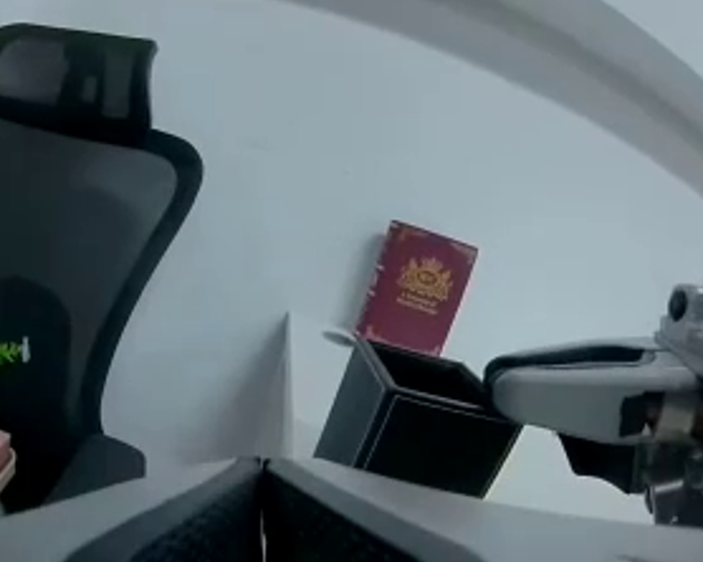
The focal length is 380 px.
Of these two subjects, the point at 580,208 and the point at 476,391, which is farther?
the point at 580,208

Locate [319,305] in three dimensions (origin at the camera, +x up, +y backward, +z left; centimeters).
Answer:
(-4.6, -71.8, 5.8)

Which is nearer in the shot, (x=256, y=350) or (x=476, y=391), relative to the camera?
(x=476, y=391)

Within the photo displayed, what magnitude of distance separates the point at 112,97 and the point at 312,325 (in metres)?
0.504

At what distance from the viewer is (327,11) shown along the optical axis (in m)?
0.627

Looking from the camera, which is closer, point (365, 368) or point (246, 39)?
point (365, 368)

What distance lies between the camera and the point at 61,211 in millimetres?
455

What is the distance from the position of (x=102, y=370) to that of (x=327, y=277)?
1.379ft

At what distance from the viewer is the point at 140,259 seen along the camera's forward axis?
0.489 m

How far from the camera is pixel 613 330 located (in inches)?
33.86

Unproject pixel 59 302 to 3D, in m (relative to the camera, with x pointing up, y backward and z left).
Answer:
(-0.033, -0.448, 0.418)

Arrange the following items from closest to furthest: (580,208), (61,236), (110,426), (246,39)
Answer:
(61,236), (246,39), (110,426), (580,208)

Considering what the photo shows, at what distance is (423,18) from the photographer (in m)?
0.662

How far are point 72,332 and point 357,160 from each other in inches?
22.04

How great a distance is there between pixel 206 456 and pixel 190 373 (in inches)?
7.90

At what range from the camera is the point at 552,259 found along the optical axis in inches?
31.25

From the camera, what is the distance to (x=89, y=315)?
462 mm

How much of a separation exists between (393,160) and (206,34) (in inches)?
16.57

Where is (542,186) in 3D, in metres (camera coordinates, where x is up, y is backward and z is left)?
(0.190, -0.762, -0.395)

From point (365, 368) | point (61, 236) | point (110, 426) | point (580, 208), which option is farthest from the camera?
point (580, 208)

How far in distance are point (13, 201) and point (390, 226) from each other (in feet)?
2.057

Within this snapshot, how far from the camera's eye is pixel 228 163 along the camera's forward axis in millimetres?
643

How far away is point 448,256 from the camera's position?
684mm
